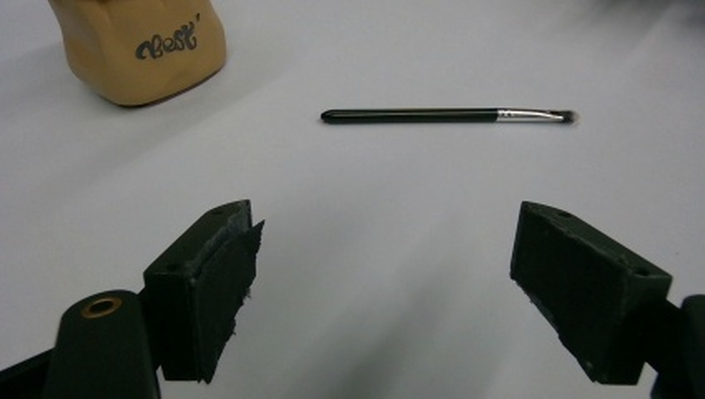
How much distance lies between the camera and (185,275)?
6.4cm

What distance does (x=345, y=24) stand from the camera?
0.894ft

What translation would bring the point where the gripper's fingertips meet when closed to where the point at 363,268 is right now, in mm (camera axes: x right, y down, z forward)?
(-5, 23, 42)

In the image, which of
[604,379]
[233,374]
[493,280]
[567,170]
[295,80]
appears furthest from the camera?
[295,80]

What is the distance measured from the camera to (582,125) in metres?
0.216

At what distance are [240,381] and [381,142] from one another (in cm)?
13.3

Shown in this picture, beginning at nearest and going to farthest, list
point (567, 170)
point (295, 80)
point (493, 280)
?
point (493, 280), point (567, 170), point (295, 80)

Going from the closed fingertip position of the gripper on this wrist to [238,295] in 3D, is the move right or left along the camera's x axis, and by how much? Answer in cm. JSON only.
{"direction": "left", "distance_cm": 3.7}

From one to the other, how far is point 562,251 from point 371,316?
81 mm

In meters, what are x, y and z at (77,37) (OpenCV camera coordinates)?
(-0.132, -0.078, 0.173)

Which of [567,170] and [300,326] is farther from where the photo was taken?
[567,170]

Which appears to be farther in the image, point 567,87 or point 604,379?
point 567,87

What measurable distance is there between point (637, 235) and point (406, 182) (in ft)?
0.370

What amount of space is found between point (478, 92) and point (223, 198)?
0.552 ft

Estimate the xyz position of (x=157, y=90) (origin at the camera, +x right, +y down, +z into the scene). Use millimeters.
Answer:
(-107, -60, 198)

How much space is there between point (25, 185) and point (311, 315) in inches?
5.98

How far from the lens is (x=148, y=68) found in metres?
0.187

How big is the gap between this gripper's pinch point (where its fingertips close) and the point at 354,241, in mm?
51

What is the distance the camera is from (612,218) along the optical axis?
0.579 feet

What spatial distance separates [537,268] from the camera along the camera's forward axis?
0.285 feet

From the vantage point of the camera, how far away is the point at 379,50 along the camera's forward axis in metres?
0.252

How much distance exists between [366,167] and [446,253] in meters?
0.060

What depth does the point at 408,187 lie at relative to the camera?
181 millimetres

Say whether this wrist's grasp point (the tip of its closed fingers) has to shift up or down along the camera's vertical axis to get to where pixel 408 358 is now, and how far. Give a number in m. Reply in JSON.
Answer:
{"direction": "down", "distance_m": 0.053}

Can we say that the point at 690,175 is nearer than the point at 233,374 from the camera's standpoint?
No

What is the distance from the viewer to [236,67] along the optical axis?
0.233 meters

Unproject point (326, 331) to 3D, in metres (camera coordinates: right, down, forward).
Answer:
(-0.009, 0.051, 0.138)
